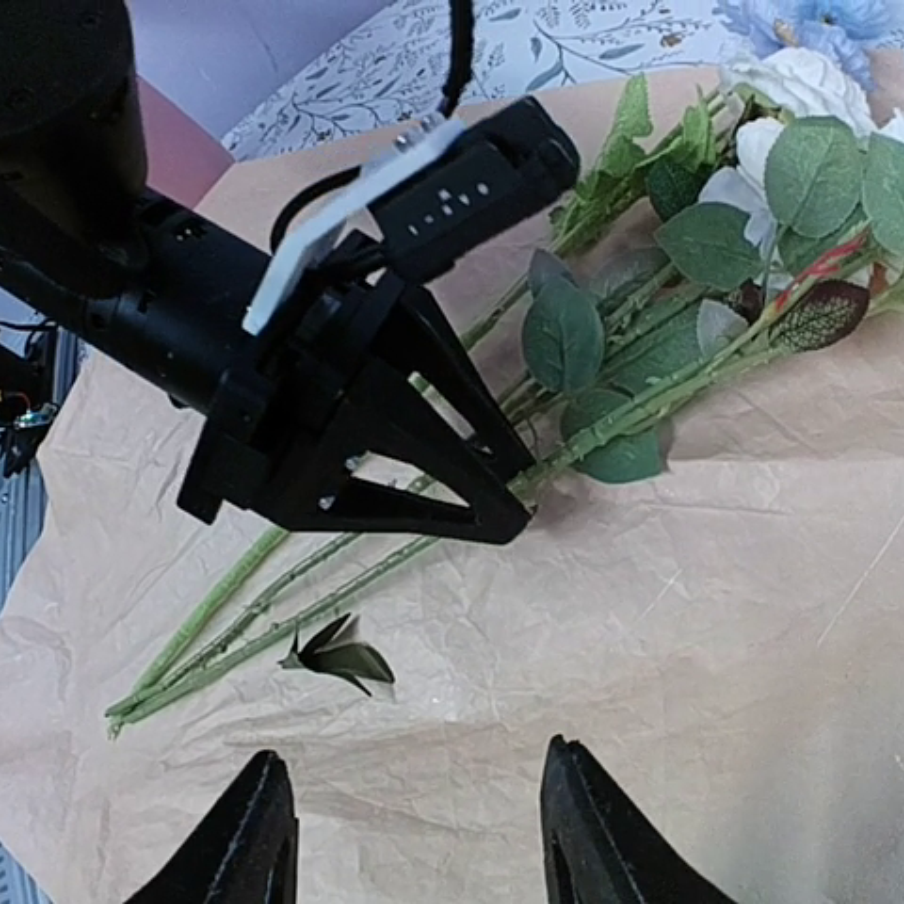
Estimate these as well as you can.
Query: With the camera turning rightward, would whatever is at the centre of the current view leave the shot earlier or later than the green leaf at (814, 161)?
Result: Earlier.
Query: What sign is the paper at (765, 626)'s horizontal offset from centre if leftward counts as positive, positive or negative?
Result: Negative.
